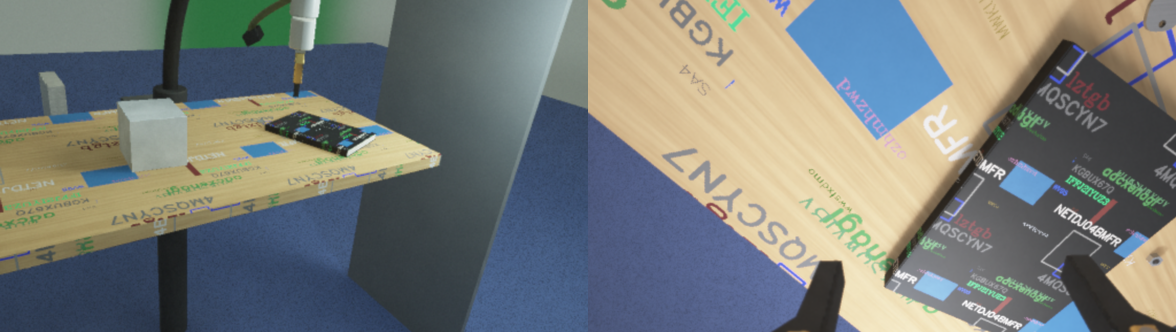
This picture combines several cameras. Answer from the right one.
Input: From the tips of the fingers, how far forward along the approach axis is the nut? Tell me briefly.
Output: Something like 4.8 inches.
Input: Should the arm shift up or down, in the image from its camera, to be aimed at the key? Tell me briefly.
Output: Up, in its own frame.
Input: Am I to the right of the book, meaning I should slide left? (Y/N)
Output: N.
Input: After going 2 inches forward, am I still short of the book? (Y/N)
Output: Y.
